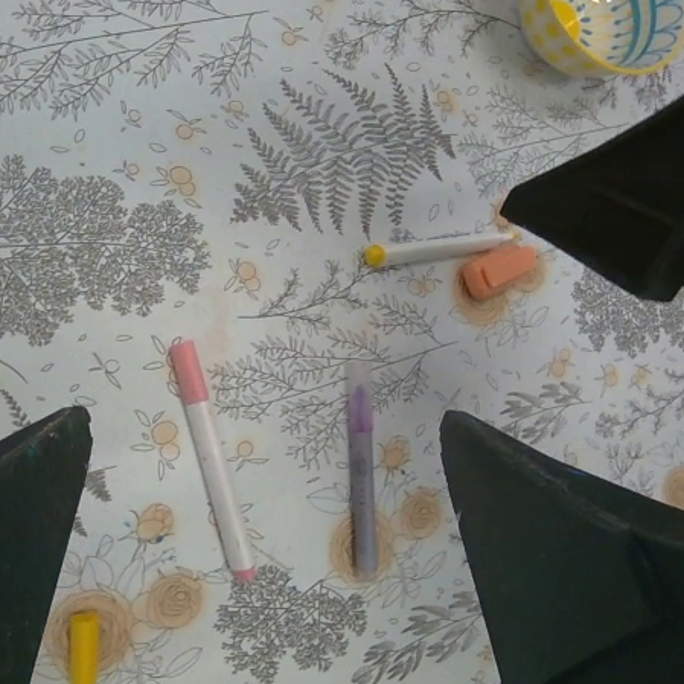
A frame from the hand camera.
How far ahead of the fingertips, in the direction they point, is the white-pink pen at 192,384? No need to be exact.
Approx. 10 centimeters
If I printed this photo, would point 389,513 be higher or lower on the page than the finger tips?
Lower
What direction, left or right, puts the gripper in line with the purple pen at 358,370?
Right
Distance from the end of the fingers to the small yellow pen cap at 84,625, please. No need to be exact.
Approx. 18 centimeters
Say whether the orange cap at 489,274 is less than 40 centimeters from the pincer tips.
Yep
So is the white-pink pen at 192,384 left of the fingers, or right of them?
Left
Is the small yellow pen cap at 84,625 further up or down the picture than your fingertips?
Down
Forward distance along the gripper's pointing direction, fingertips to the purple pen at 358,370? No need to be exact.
Approx. 13 centimeters
